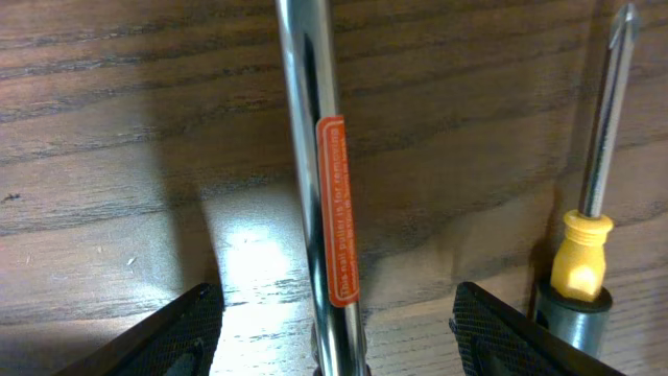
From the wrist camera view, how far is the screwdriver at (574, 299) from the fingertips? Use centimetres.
approx 6.8 cm
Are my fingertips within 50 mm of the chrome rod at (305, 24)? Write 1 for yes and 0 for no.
0
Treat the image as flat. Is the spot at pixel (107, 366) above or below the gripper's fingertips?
below
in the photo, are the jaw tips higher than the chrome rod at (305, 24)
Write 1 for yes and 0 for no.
0
